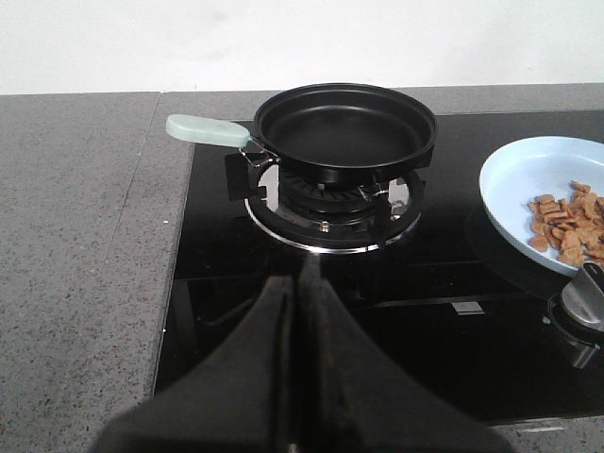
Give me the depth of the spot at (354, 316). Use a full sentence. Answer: Looking through the camera, the spot at (354, 316) is about 35.3 centimeters away.
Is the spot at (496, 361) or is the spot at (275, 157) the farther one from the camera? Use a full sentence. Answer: From the camera's viewpoint, the farther of the spot at (496, 361) and the spot at (275, 157) is the spot at (275, 157).
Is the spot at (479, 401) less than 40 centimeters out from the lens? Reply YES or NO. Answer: YES
